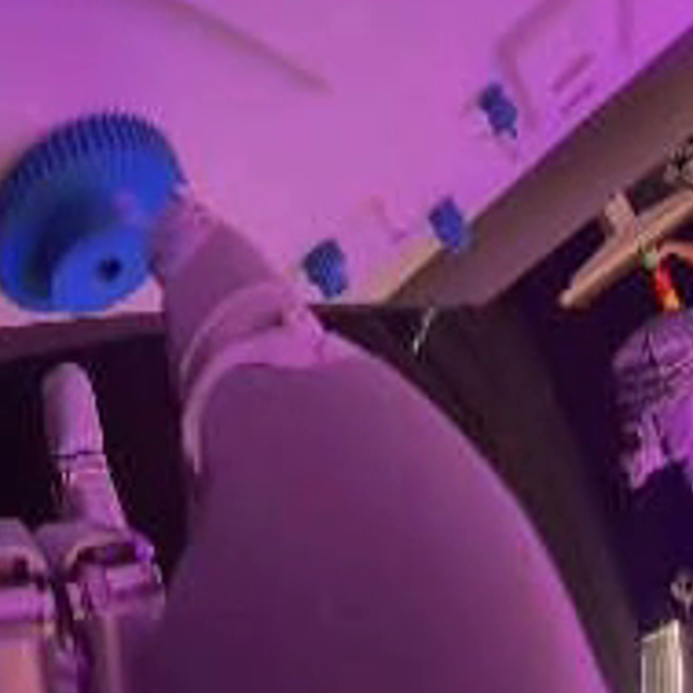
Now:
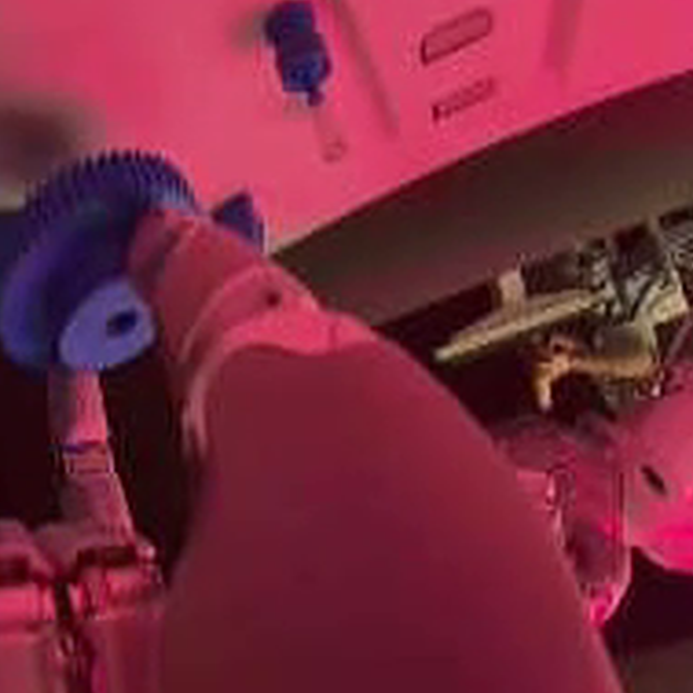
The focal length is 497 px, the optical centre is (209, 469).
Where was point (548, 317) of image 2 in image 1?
[659, 228]
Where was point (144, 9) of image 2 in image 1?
[432, 109]
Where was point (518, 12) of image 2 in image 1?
[600, 44]
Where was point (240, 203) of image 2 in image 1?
[446, 207]
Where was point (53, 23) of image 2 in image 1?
[394, 125]
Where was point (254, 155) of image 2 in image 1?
[460, 171]
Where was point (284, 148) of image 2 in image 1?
[476, 162]
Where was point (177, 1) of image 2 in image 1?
[445, 101]
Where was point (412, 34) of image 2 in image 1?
[549, 80]
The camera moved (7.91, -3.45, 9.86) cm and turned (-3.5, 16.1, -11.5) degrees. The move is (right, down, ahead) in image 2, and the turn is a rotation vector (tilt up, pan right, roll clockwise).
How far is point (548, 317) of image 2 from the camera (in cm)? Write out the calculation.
Same point in image 1: (659, 228)
Lens distortion: too large to triangulate
Depth by eye ≈ 124.9 cm
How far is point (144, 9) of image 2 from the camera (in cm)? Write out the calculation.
Same point in image 1: (432, 109)
Lens distortion: too large to triangulate
Depth by eye ≈ 9.1 cm
